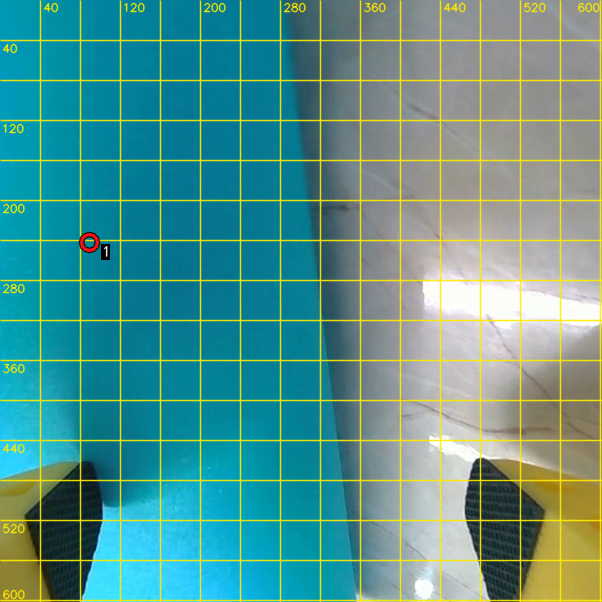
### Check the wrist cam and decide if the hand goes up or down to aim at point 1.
up

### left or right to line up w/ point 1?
left

